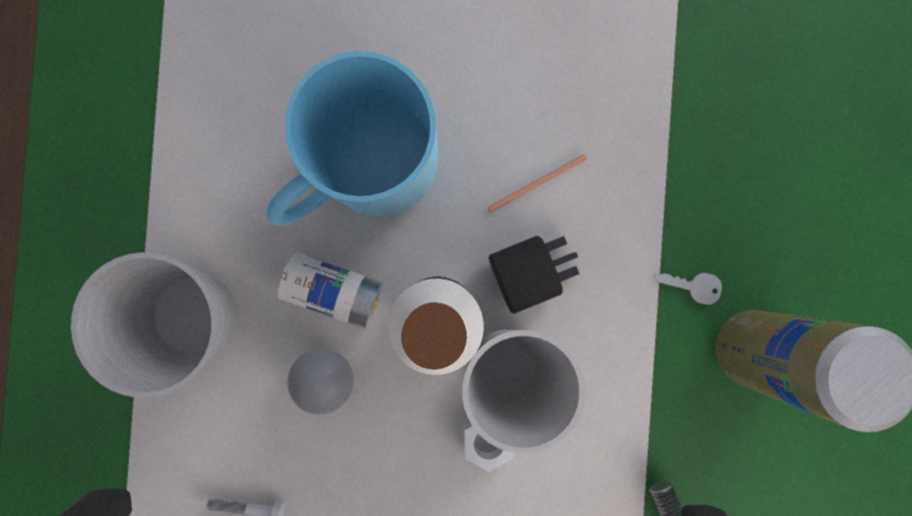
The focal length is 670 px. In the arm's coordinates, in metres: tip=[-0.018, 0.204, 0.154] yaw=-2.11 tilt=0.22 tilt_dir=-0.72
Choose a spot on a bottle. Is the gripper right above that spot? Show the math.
Bottle: pixel (436, 326)
Going straight down, the gripper lands at: (432, 346)
Gap right in the image ≈ 0.002 m
Gap up in the image ≈ 0.010 m
Image right, in the arm's axes = (cos(yaw), sin(yaw)) = (cos(-2.11), sin(-2.11)) = (-0.513, -0.858)
Image up, in the arm's axes = (-sin(yaw), cos(yaw)) = (0.858, -0.513)
Move = gap right × image right + gap up × image up = 0.002 × (-0.513, -0.858) + 0.010 × (0.858, -0.513) = (0.008, -0.007) m
Goal = tip + move = (-0.018, 0.204) + (0.008, -0.007) = (-0.010, 0.197) m
Length of the move = √(0.008² + (-0.007)²) = 0.011 m
Lined up (within 0.02 m)? 0.011 < 0.02, so yes
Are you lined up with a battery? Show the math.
Battery: pixel (329, 289)
Going straight down, the gripper lands at: (432, 346)
Gap right in the image ≈ -0.068 m
Gap up in the image ≈ 0.021 m
Image right, in the arm's axes = (cos(yaw), sin(yaw)) = (cos(-2.11), sin(-2.11)) = (-0.513, -0.858)
Image up, in the arm's axes = (-sin(yaw), cos(yaw)) = (0.858, -0.513)
Move = gap right × image right + gap up × image up = -0.068 × (-0.513, -0.858) + 0.021 × (0.858, -0.513) = (0.053, 0.048) m
Goal = tip + move = (-0.018, 0.204) + (0.053, 0.048) = (0.035, 0.252) m
Length of the move = √(0.053² + 0.048²) = 0.072 m
Lined up (within 0.02 m)? 0.072 ≥ 0.02, so no
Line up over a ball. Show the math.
Ball: pixel (321, 382)
Going straight down, the gripper lands at: (432, 346)
Gap right in the image ≈ -0.071 m
Gap up in the image ≈ -0.037 m
Image right, in the arm's axes = (cos(yaw), sin(yaw)) = (cos(-2.11), sin(-2.11)) = (-0.513, -0.858)
Image up, in the arm's axes = (-sin(yaw), cos(yaw)) = (0.858, -0.513)
Move = gap right × image right + gap up × image up = -0.071 × (-0.513, -0.858) + (-0.037) × (0.858, -0.513) = (0.005, 0.080) m
Goal = tip + move = (-0.018, 0.204) + (0.005, 0.080) = (-0.013, 0.284) m
Length of the move = √(0.005² + 0.080²) = 0.080 m
Already lined up (within 0.02 m)? 0.080 ≥ 0.02, so no
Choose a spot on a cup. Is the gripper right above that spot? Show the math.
Cup: pixel (523, 390)
Going straight down, the gripper lands at: (432, 346)
Gap right in the image ≈ 0.060 m
Gap up in the image ≈ -0.046 m
Image right, in the arm's axes = (cos(yaw), sin(yaw)) = (cos(-2.11), sin(-2.11)) = (-0.513, -0.858)
Image up, in the arm's axes = (-sin(yaw), cos(yaw)) = (0.858, -0.513)
Move = gap right × image right + gap up × image up = 0.060 × (-0.513, -0.858) + (-0.046) × (0.858, -0.513) = (-0.070, -0.028) m
Goal = tip + move = (-0.018, 0.204) + (-0.070, -0.028) = (-0.088, 0.176) m
Length of the move = √((-0.070)² + (-0.028)²) = 0.075 m
Lined up (within 0.02 m)? 0.075 ≥ 0.02, so no
